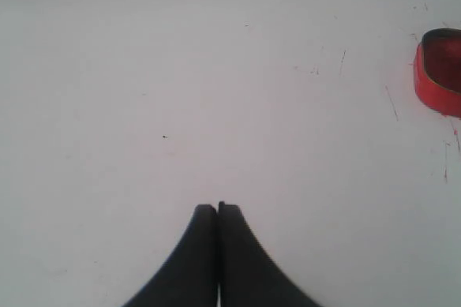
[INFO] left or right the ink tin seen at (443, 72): right
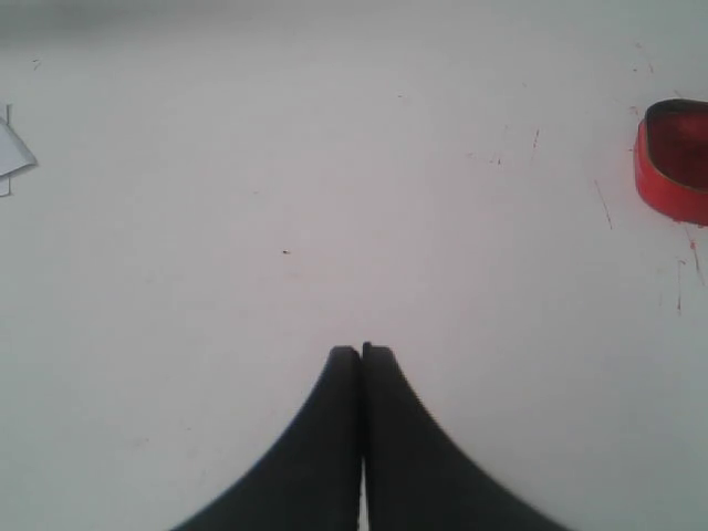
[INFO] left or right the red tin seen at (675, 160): right
